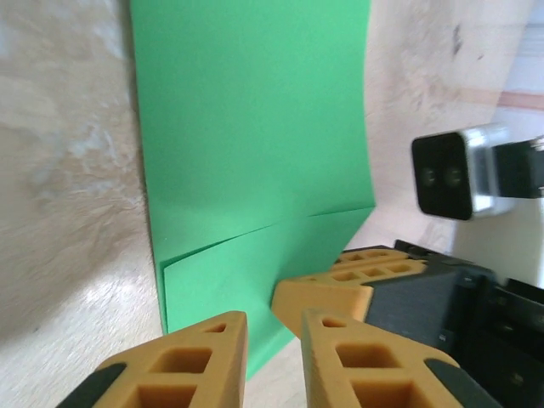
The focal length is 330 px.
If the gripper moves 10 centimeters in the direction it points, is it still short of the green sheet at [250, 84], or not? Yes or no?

No.

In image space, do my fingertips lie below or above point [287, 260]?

Below.

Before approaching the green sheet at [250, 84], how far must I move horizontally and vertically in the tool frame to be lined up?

Left by 0.7 centimeters, up by 5.8 centimeters.

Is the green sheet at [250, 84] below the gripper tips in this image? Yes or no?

No.

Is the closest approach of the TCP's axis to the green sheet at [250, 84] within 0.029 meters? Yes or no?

No.

